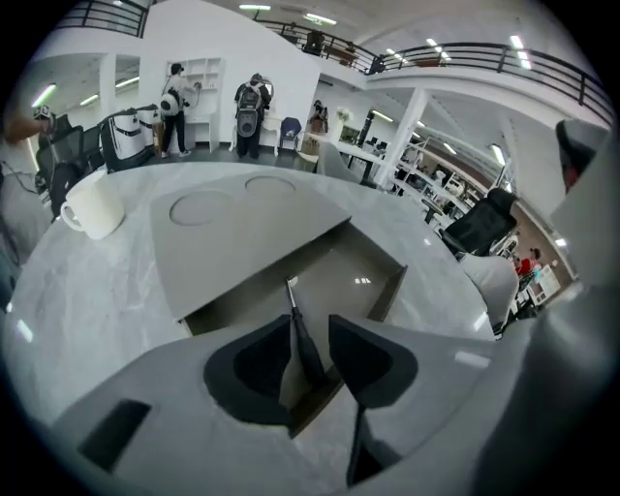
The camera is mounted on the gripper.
> Tell me the distance from the viewpoint to the surface at (292, 276). Tell me briefly.
About 17 centimetres from the camera.
> Of the two, the surface at (205, 124) and the surface at (351, 277), which is closest to the camera? Tell me briefly.
The surface at (351, 277) sits closer.
> Determine whether the surface at (279, 159) is positioned farther from the camera than the black-handled screwdriver seen at (302, 342).
Yes.
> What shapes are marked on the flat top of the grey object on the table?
two circles
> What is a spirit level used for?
checking whether a surface is level
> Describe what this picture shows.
A gripper reaches toward a dark-handled tool in an open grey box on a round table, with a white mug beside it and people standing in the background.
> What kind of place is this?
an indoor office or workspace
